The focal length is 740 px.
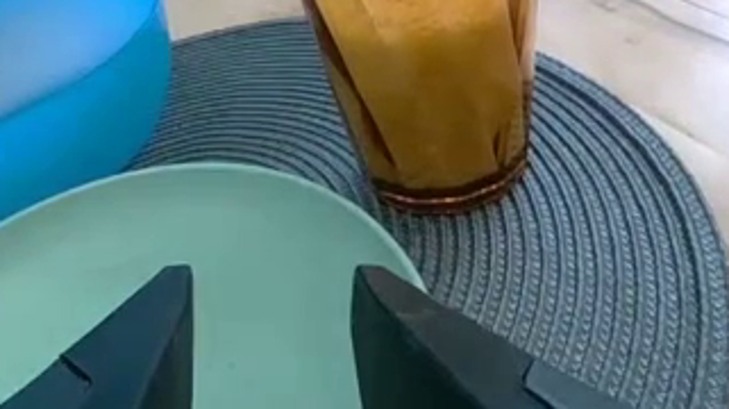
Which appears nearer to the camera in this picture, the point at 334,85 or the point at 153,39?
the point at 334,85

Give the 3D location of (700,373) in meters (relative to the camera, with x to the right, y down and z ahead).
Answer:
(0.084, 0.043, 0.212)

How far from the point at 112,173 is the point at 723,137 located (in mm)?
233

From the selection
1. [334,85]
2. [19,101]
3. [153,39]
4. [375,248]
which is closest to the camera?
[375,248]

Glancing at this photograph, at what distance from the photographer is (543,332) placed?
232 millimetres

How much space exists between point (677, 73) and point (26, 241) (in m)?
0.264

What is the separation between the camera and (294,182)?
23.7 centimetres

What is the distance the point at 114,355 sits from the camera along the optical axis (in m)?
0.074

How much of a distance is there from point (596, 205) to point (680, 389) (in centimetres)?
7.2

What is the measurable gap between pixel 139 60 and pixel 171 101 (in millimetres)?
78

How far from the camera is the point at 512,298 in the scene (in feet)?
0.794

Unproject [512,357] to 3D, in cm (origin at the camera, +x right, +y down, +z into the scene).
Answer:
(1.4, 1.5, 8.0)

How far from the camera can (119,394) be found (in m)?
0.066

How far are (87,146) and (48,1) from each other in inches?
5.66

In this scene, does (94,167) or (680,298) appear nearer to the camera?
(680,298)

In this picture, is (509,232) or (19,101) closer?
(509,232)

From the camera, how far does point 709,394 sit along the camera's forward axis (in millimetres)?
207

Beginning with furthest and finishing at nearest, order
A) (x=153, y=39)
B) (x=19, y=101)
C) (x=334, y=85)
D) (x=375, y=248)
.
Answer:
(x=19, y=101) → (x=153, y=39) → (x=334, y=85) → (x=375, y=248)

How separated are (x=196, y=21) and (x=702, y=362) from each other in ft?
1.098

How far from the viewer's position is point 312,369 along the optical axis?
22.3cm

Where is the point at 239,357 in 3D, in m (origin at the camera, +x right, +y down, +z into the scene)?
(-0.040, 0.048, 0.232)

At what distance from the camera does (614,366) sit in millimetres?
219

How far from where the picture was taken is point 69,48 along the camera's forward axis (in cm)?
38.6
